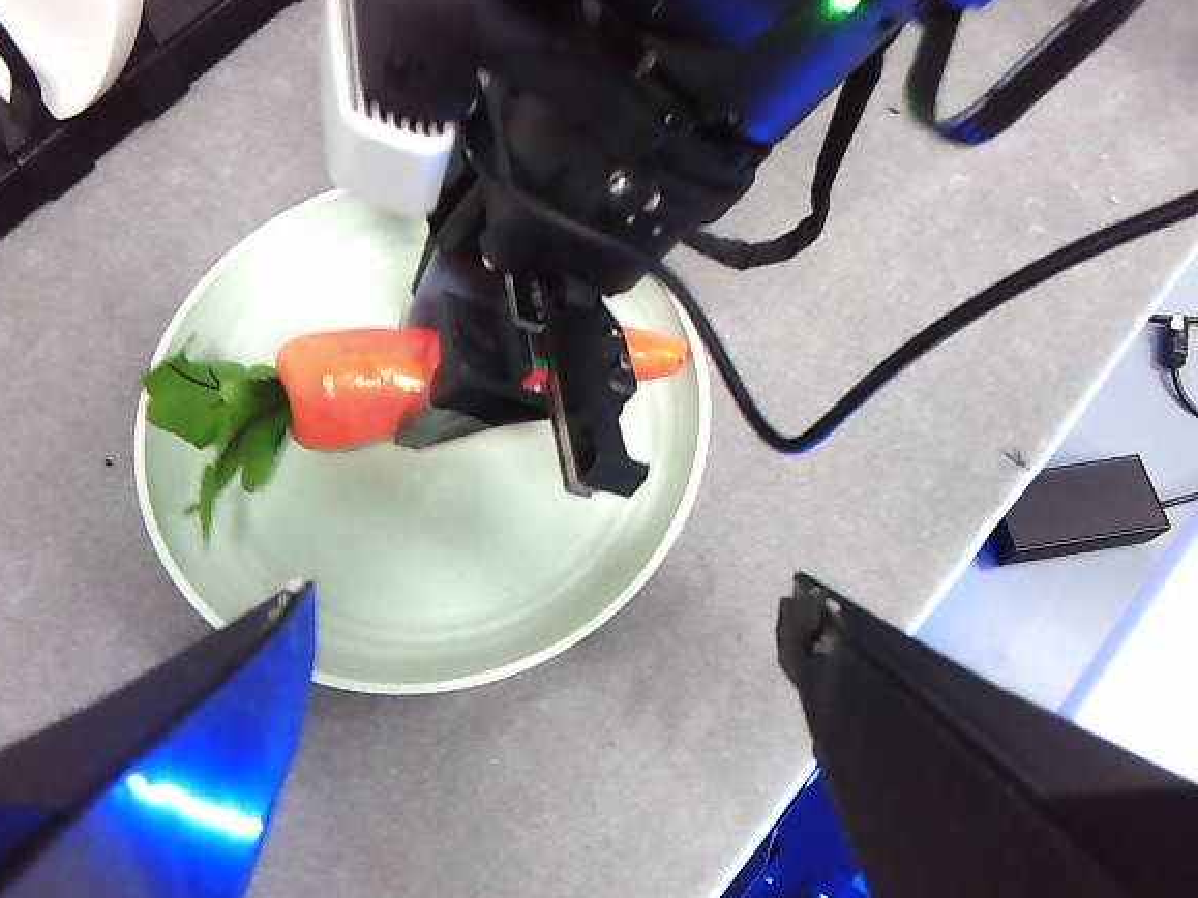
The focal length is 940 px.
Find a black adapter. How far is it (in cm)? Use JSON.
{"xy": [1085, 507], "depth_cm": 109.3}
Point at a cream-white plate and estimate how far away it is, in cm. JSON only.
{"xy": [63, 7], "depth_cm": 38.0}
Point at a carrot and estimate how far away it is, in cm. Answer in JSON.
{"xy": [354, 383], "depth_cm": 29.6}
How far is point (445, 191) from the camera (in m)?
0.263
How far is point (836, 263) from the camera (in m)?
0.376
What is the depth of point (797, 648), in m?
0.125
